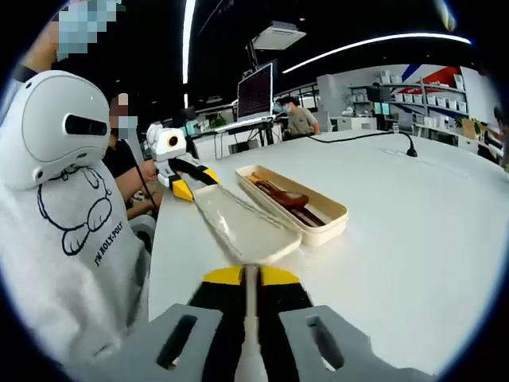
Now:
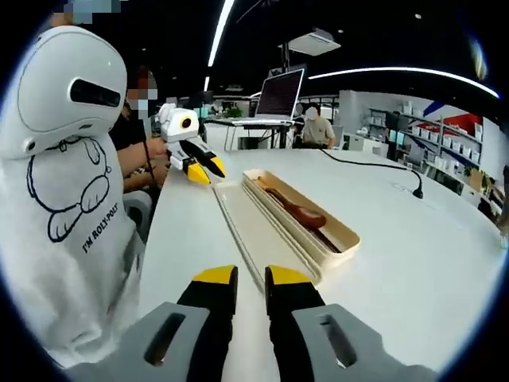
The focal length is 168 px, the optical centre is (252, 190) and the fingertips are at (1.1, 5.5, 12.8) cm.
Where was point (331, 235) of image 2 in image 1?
[317, 210]
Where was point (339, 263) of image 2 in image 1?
[330, 236]
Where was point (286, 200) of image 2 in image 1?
[274, 189]
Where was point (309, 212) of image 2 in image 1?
[295, 195]
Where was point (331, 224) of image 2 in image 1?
[316, 201]
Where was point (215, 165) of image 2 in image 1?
[209, 176]
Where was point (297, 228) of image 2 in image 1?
[282, 212]
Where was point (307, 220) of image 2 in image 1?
[292, 201]
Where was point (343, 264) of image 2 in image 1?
[336, 237]
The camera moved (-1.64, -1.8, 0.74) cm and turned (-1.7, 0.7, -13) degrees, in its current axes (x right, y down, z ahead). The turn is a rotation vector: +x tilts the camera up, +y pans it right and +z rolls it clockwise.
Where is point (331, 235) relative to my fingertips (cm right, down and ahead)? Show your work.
Same point in image 1: (317, 210)
Lens distortion: too large to triangulate
Estimated depth ≈ 17.6 cm
Right of the camera ≈ 9.2 cm
Down from the camera ≈ 5.2 cm
Offset = (right, down, depth) − fingertips = (9.2, 5.2, 17.6) − (1.1, 5.5, 12.8) = (8.1, -0.3, 4.8) cm
Would the fingertips close on that exact spot? no
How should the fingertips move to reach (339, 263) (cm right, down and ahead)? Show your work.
Same point in image 1: (330, 236)
Lens distortion: too large to triangulate
Estimated depth ≈ 13.9 cm
Right of the camera ≈ 8.6 cm
Down from the camera ≈ 7.2 cm
Offset = (right, down, depth) − fingertips = (8.6, 7.2, 13.9) − (1.1, 5.5, 12.8) = (7.5, 1.7, 1.1) cm
Would the fingertips close on that exact spot? no
